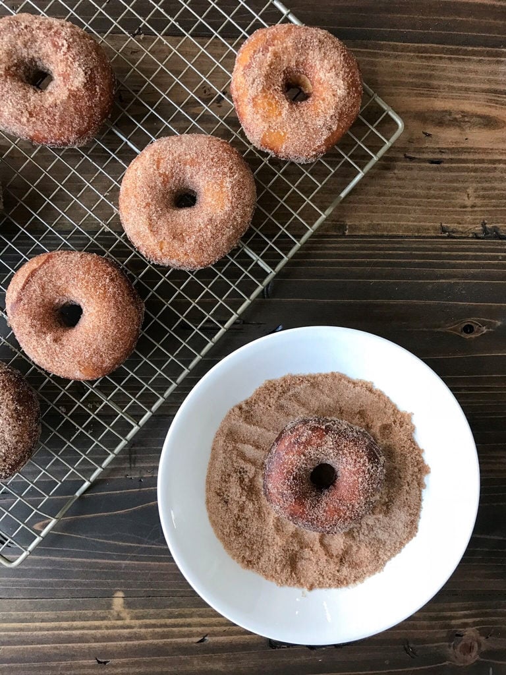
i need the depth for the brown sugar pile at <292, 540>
approximately 439 mm
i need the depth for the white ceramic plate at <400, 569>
approximately 435 mm
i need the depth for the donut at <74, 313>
approximately 453 mm
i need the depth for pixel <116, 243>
approximately 453 mm
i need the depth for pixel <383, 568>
approximately 437 mm
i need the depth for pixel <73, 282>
approximately 418 mm
